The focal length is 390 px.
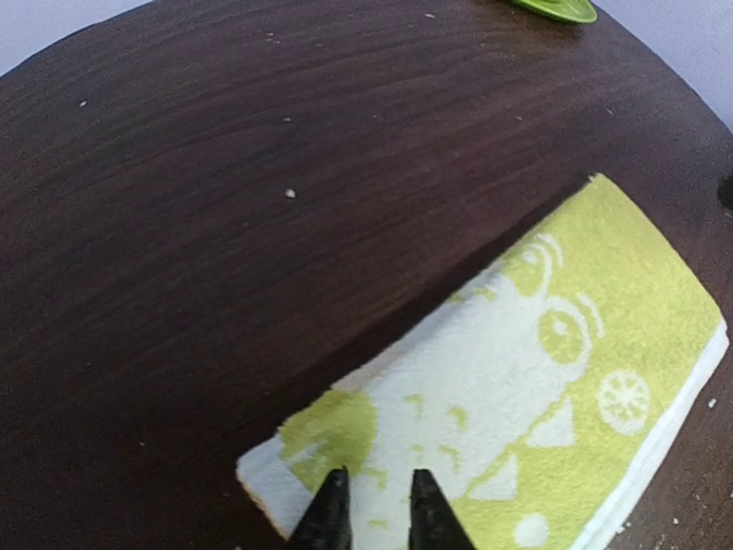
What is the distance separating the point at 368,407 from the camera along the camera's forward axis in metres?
0.141

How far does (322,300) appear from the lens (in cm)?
16.2

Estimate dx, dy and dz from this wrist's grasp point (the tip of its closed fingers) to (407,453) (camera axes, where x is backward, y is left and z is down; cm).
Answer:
(-4.1, -1.0, 0.9)

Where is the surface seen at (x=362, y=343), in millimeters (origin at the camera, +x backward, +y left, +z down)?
(-157, 6, 23)

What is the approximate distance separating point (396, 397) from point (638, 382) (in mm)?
123

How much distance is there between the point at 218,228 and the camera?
0.553 ft

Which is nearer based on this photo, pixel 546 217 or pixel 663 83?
pixel 546 217

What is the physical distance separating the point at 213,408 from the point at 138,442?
0.037m

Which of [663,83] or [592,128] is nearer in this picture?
[592,128]

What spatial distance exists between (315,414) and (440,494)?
0.241 ft

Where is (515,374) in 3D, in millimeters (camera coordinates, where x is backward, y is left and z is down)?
(-151, -58, 36)

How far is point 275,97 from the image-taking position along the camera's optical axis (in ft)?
0.681

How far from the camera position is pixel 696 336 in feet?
0.569

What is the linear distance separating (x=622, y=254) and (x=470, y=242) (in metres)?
0.092

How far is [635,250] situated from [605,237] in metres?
0.023

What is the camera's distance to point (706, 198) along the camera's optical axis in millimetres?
239

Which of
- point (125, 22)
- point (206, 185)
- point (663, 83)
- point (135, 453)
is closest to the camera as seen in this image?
point (135, 453)

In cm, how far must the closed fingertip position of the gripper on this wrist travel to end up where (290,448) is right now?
5.3

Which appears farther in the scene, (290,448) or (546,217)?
(546,217)

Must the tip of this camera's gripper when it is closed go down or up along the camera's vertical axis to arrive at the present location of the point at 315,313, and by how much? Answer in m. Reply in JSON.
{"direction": "up", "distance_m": 0.042}

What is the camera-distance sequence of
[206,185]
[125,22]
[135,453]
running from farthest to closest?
[125,22] > [206,185] > [135,453]

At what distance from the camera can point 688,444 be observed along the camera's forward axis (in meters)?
0.154

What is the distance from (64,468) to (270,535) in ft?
0.313

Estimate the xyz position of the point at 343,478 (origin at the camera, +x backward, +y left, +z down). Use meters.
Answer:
(-0.084, 0.008, 0.046)

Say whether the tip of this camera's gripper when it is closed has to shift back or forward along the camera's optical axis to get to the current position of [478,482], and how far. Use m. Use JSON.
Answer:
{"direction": "forward", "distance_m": 0.037}

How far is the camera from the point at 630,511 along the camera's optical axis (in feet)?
0.443

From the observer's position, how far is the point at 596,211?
0.195 metres
